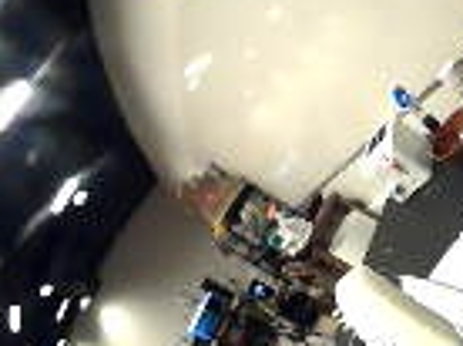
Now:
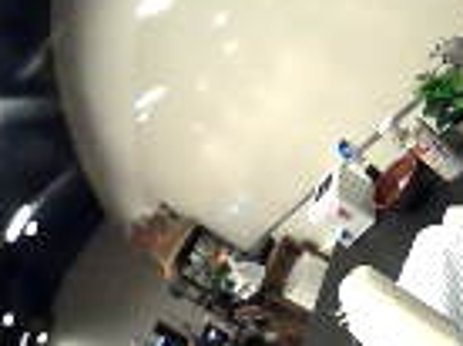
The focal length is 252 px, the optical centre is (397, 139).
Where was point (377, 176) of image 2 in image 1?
[435, 127]
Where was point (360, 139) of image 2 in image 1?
[418, 87]
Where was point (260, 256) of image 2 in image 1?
[308, 212]
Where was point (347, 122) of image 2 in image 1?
[402, 71]
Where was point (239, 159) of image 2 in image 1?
[290, 115]
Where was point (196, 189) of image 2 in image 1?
[246, 148]
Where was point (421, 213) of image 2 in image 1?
out of view
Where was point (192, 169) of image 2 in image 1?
[243, 128]
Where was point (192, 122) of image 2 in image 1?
[241, 80]
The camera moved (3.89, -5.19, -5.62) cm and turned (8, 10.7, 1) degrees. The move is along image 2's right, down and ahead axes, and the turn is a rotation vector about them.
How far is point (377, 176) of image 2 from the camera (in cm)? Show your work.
Match in image 1: (435, 127)
Lens distortion: small
Corrected for the turn = (435, 127) rotated by (-8, -10.7, -1) degrees = (388, 162)
Parallax in y = 162 − 176 = -14 px
Pixels from centre = 162 − 139 = 23 px
Depth = (focal length × move down − pixels from centre × move ahead) / parallax = (252 × (-5.19) − 23 × (-5.62)) / (-14) = (-1307.88 − (-129.26)) / (-14) = -1178.62 / (-14) = 84.2 cm
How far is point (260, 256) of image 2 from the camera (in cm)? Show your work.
Match in image 1: (308, 212)
Lens distortion: too large to triangulate
Depth ≈ 150.0 cm
